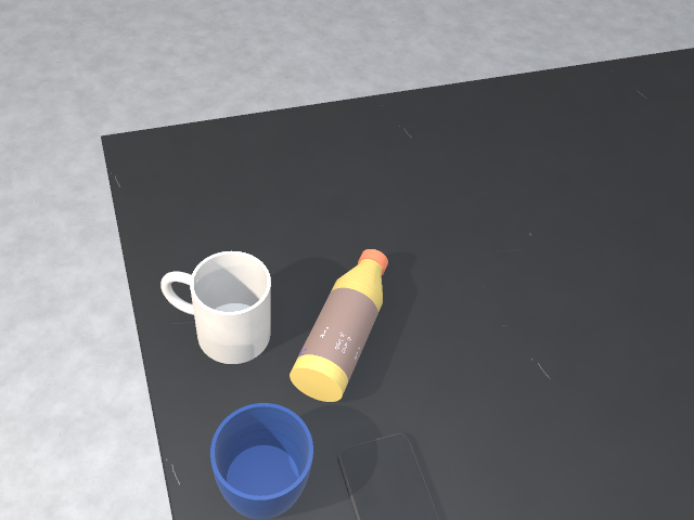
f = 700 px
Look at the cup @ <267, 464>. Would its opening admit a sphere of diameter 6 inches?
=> no
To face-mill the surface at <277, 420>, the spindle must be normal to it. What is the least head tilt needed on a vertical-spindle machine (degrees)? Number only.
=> 87
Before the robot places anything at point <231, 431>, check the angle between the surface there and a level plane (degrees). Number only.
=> 87
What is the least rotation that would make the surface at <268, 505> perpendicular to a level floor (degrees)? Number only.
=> 2
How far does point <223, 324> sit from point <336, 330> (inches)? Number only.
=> 4
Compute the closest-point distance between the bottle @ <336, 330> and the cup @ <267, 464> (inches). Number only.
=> 2
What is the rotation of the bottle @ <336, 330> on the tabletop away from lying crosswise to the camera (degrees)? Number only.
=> 69
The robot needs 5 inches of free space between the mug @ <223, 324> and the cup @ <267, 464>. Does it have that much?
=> no
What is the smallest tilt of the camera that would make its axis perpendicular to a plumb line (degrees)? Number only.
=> 51
